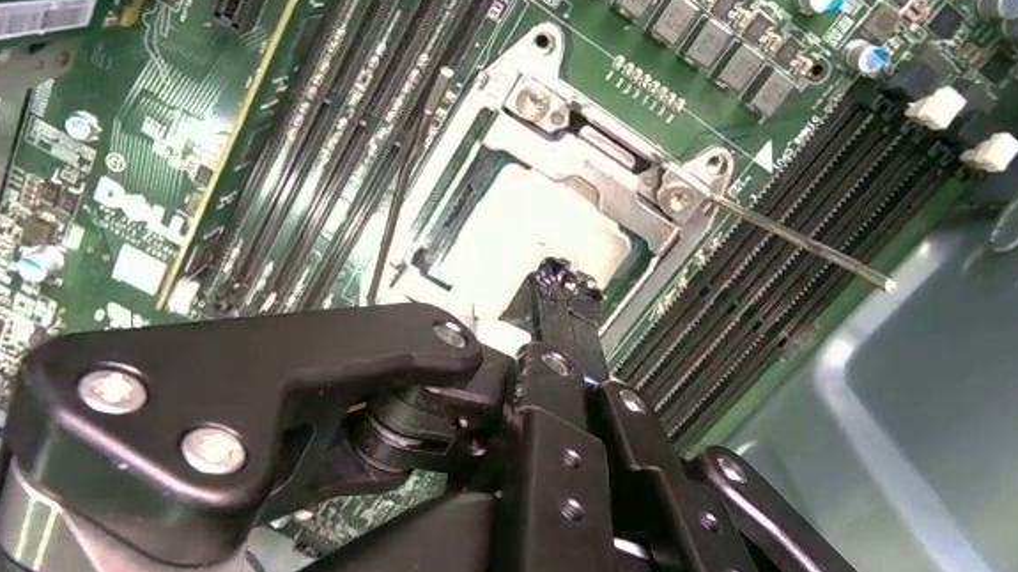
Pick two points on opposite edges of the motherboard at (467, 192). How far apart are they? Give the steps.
Physical span ~ 26.6 cm
Edges: (0, 192), (962, 192)
Span in the image = 962 - 0 = 962 px
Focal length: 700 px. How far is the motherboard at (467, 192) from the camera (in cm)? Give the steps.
Distance = focal length * physical span / span in the image = 700 * 26.6 / 962 = 19.4 cm
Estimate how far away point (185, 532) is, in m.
0.065
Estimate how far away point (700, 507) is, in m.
0.098
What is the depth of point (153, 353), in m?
0.077
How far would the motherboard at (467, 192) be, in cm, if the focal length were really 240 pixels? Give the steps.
Distance = focal length * physical span / span in the image = 240 * 26.6 / 962 = 6.6 cm
